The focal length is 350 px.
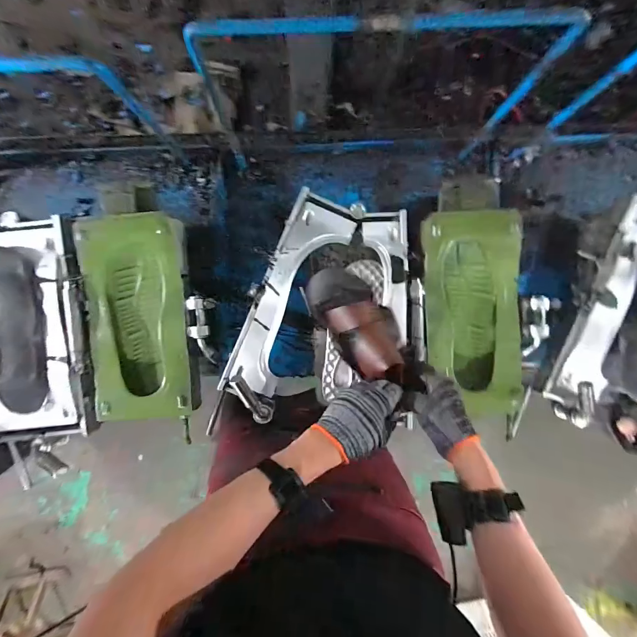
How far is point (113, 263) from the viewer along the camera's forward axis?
63.9 cm

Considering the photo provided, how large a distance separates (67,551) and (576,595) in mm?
2354

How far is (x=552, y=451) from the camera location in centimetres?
168.9

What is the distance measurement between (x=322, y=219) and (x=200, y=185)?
1.073 ft

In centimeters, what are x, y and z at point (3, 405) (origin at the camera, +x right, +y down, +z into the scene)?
(-58.7, 16.2, 64.7)

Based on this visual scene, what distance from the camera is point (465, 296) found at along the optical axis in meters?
0.654

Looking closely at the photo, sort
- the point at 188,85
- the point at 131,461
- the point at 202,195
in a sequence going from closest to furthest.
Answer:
the point at 202,195
the point at 188,85
the point at 131,461

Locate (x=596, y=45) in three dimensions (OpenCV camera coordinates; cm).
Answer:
(120.9, -118.7, 150.9)

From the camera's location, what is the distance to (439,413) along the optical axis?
46.9 centimetres

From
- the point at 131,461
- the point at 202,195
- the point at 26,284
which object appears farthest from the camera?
the point at 131,461

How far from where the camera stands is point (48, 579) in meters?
1.515

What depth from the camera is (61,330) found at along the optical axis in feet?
2.064

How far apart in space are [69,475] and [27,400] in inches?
45.07

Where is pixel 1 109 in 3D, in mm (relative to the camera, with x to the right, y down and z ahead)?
(-1330, -880, 1457)

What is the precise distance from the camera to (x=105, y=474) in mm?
1513

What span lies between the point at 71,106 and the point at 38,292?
4.440ft

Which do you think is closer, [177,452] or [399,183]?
[399,183]

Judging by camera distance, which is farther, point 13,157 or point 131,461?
point 131,461

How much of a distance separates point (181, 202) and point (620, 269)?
0.880m

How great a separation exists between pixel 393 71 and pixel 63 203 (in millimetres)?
905

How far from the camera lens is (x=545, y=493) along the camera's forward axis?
1.704m

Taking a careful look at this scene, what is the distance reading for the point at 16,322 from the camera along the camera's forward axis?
0.610 metres

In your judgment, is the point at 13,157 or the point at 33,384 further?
the point at 13,157
